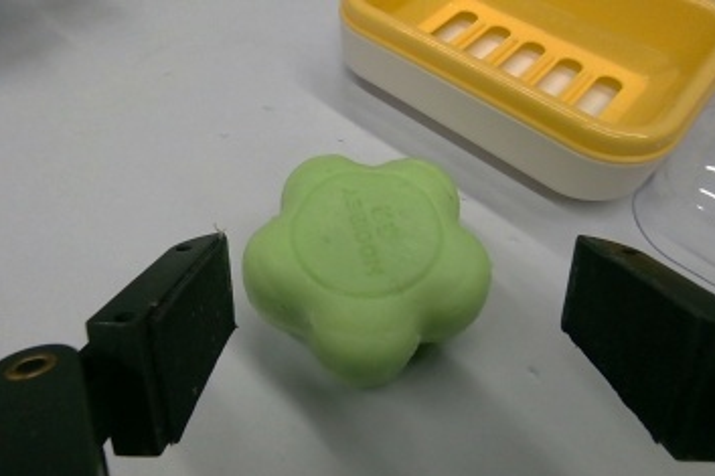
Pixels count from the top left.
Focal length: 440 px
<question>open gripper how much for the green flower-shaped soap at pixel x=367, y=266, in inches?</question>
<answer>2.4 inches.</answer>
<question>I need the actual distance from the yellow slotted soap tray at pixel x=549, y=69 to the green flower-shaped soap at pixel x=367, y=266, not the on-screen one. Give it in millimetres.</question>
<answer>134 millimetres.</answer>
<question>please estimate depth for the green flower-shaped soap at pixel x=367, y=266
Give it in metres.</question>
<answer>0.105 metres.</answer>
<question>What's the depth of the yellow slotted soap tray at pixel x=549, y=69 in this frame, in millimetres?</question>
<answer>183 millimetres.</answer>
